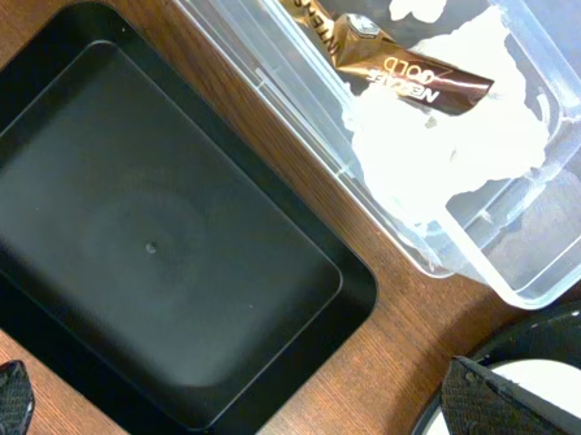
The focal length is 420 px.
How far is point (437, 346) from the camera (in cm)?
33.9
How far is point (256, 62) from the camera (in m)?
0.291
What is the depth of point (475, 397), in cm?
8.3
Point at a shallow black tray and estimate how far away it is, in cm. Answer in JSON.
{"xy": [87, 204], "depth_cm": 29.1}
